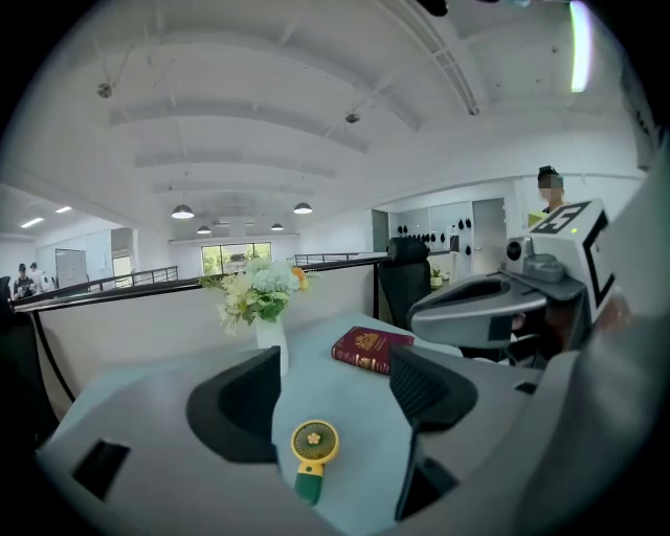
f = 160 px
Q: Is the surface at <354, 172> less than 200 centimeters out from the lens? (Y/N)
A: N.
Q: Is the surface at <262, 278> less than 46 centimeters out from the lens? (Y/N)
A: Y.
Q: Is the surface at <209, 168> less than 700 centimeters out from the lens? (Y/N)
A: Y.
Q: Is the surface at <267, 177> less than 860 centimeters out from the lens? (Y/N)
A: Y.
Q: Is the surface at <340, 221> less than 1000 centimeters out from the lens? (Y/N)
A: Y.
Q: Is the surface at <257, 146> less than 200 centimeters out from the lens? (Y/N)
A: N.
